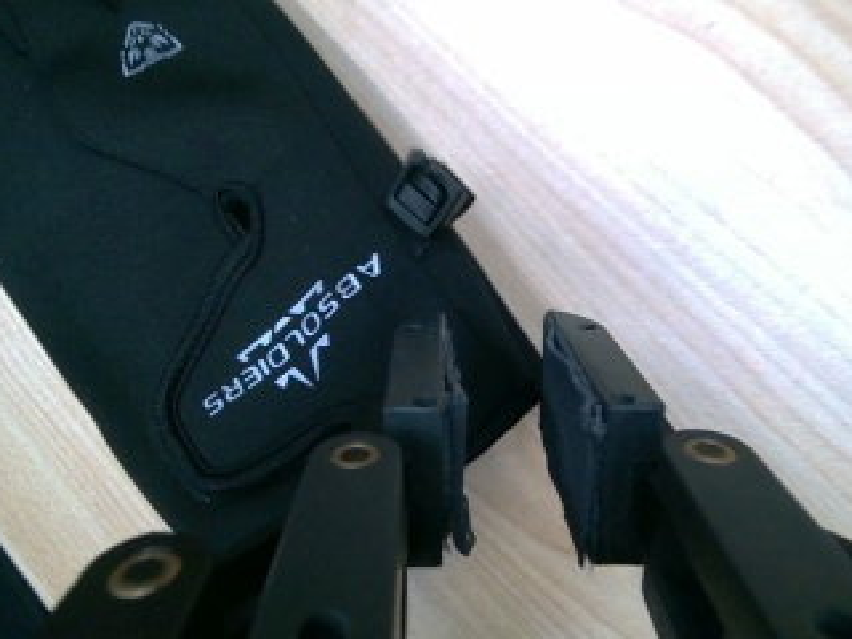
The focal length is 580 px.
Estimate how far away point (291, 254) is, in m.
0.137
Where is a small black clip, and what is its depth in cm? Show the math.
Location: (429, 201)
Endpoints: (399, 173), (453, 220)
Apparent span = sqrt((453 - 399)^2 + (220 - 173)^2) = 72 px
True span: about 1.7 cm
Distance from the camera = focal length * true span / apparent span = 580 * 1.7 / 72 = 13.7 cm
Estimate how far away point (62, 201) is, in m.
0.145
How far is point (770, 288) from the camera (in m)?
0.147
